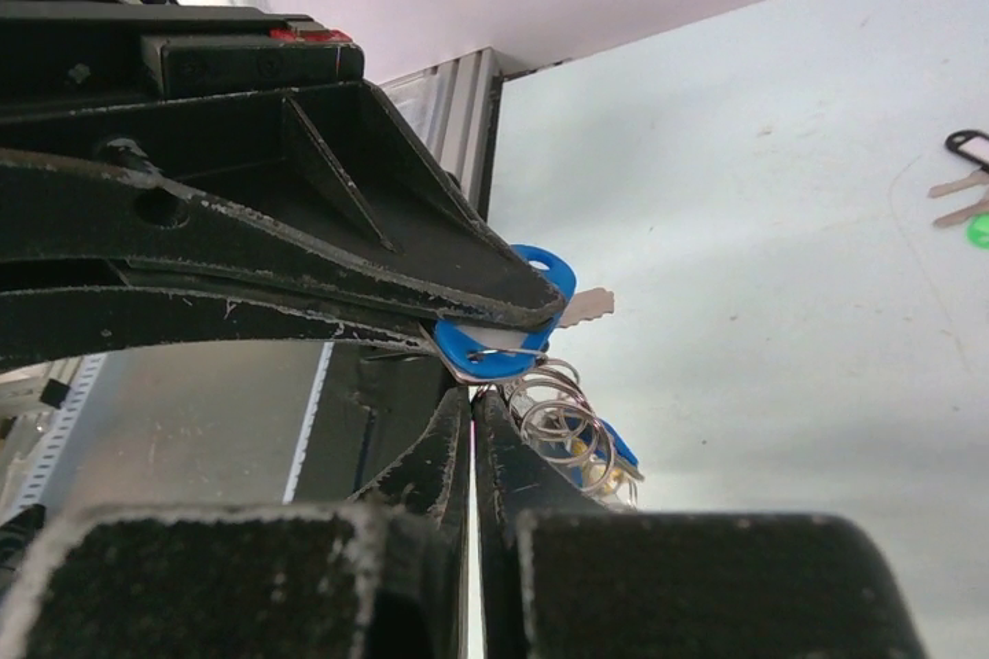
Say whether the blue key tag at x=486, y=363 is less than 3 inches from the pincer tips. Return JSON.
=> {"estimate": true}
